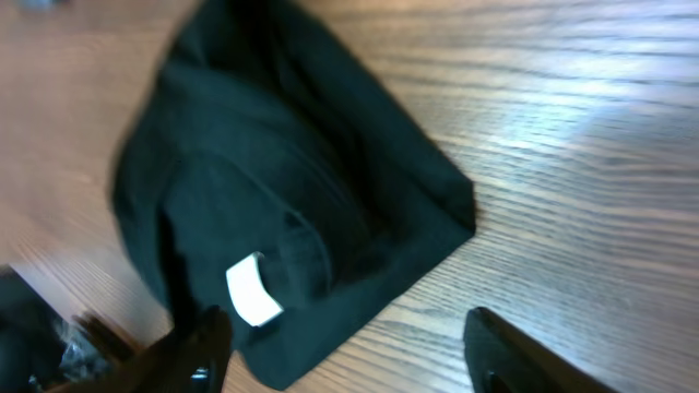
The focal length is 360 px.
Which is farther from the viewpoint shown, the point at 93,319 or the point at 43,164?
the point at 43,164

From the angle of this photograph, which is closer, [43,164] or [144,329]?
[144,329]

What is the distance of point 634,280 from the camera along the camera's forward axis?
14.1 centimetres

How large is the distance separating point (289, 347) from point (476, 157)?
0.560 ft

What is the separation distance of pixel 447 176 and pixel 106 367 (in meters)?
0.46

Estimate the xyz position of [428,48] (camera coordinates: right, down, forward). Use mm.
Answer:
(41, -73, 177)

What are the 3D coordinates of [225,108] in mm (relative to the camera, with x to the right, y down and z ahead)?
(-58, -41, 169)

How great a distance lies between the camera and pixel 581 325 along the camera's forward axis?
0.506 feet

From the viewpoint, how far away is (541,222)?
0.519ft

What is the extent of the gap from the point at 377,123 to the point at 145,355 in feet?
0.50

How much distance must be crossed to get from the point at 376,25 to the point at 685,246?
0.551 feet

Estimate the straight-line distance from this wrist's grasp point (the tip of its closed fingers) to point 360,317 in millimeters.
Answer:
117

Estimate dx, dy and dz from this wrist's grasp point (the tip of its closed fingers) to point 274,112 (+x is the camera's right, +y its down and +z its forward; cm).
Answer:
(-3.2, -7.2, 6.5)

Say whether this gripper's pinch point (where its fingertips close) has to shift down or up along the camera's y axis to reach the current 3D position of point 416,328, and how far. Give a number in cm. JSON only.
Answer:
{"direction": "down", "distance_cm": 4.1}

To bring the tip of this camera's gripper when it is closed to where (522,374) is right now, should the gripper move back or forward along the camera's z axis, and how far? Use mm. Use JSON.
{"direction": "back", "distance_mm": 30}

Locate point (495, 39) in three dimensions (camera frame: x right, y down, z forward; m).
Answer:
(0.067, -0.070, 0.159)

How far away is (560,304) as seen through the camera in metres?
0.16

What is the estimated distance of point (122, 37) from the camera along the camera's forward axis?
1.147 ft

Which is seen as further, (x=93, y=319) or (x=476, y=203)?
(x=93, y=319)

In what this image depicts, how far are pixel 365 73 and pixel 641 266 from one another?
0.503 ft

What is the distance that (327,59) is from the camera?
0.660 ft

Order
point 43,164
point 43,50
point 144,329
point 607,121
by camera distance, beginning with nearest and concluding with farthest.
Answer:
point 607,121, point 144,329, point 43,50, point 43,164

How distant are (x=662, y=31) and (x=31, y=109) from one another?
0.73 meters

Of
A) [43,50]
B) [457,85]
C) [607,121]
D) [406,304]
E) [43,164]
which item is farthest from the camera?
[43,164]

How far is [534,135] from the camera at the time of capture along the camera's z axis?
6.11 inches

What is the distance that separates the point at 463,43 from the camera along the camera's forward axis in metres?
0.17

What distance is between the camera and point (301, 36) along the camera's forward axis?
0.679ft
